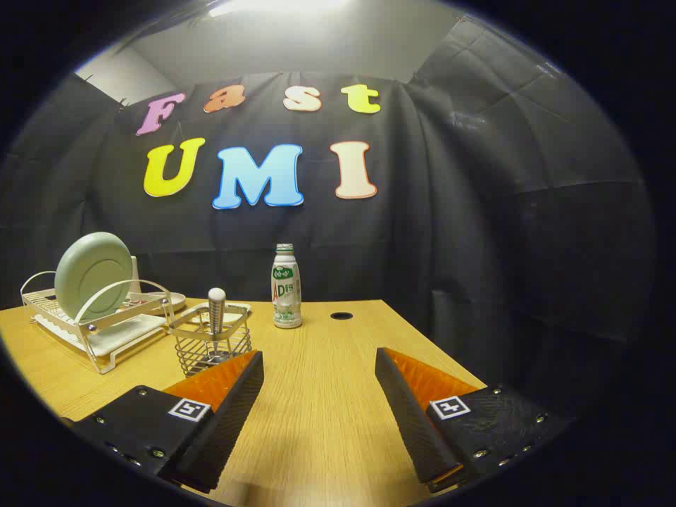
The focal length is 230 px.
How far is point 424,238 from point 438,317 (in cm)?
36.0

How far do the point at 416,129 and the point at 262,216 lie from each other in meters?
0.831

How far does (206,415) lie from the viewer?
5.4 cm

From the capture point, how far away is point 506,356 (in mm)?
496

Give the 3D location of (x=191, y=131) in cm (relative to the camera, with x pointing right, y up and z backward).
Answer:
(-66.1, 66.7, -76.2)

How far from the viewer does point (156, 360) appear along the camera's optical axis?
9.46 inches

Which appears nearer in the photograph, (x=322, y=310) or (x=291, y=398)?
(x=291, y=398)

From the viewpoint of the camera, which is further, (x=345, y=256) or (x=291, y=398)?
(x=345, y=256)

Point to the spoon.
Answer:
(215,310)

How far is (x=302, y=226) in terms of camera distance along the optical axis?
844 millimetres

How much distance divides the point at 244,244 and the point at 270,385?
2.182ft

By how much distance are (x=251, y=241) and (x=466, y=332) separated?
2.817 feet

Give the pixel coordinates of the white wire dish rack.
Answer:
(102, 324)

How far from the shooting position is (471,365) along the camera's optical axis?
61.0cm

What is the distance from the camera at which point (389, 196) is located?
34.74 inches

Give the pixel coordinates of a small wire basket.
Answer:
[211,345]

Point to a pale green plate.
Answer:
(91, 275)

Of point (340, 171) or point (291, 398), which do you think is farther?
point (340, 171)

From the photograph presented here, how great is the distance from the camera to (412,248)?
88.5 cm

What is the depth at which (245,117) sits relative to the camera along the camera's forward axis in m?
0.809

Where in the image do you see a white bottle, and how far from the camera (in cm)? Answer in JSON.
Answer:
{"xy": [287, 287], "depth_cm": 45.7}

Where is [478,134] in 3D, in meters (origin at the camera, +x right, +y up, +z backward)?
(0.508, 0.488, -0.599)
